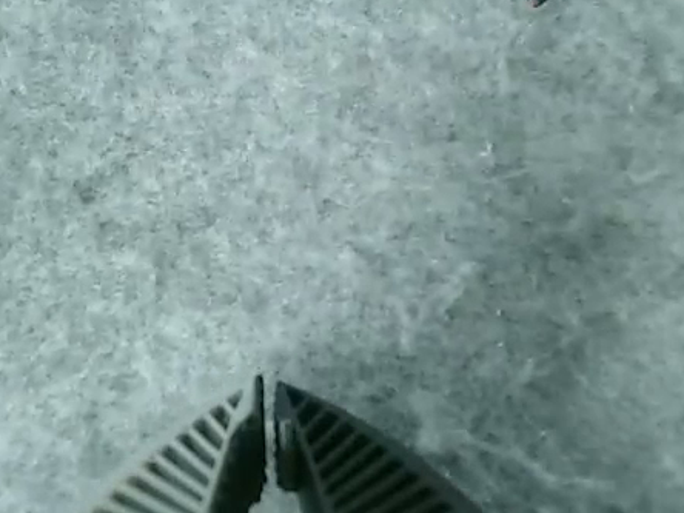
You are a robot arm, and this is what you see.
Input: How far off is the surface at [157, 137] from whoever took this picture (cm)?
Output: 15.3 centimeters
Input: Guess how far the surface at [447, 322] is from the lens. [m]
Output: 0.150 meters
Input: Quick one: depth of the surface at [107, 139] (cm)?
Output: 15.2 centimeters
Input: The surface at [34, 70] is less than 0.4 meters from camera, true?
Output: Yes
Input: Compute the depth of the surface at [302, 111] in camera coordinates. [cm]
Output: 15.6 centimeters
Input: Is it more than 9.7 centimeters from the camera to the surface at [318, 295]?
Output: Yes
